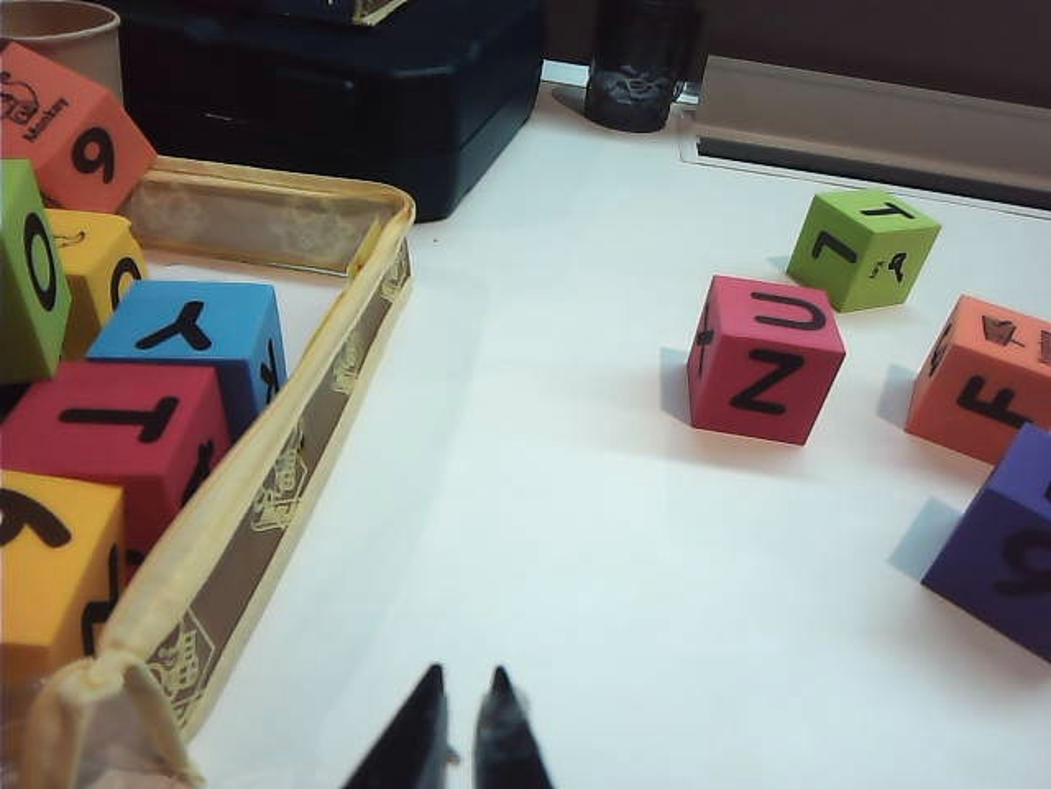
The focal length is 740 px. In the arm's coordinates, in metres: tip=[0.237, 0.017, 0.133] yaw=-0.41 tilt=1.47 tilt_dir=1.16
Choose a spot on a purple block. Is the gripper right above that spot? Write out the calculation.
Purple block: at (1000, 553)
Where the gripper would land: below the image
Gap right in the image: about 0.168 m
Gap up in the image: about 0.121 m
Image right, in the arm's axes = (cos(yaw), sin(yaw)) = (cos(-0.41), sin(-0.41)) = (0.917, -0.399)
Image up, in the arm's axes = (-sin(yaw), cos(yaw)) = (0.399, 0.917)
Move = gap right * image right + gap up * image up = 0.168 * (0.917, -0.399) + 0.121 * (0.399, 0.917) = (0.202, 0.044) m
New position = tip + move = (0.237, 0.017) + (0.202, 0.044) = (0.439, 0.061) m
Length of the move = sqrt(0.202^2 + 0.044^2) = 0.207 m
Lined up (within 0.02 m)? 0.207 >= 0.02, so no
